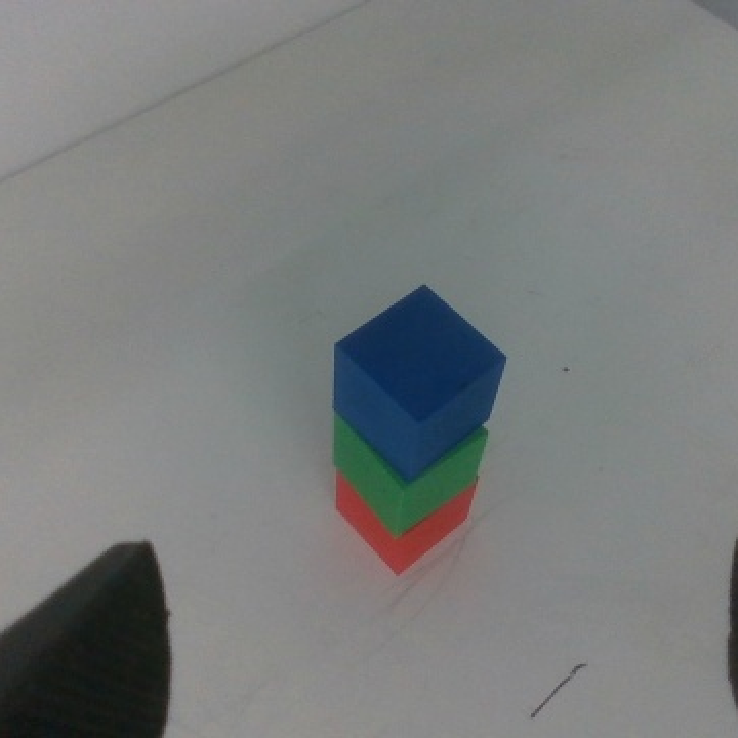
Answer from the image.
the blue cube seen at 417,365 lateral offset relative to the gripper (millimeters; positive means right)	-7
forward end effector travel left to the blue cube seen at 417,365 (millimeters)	232
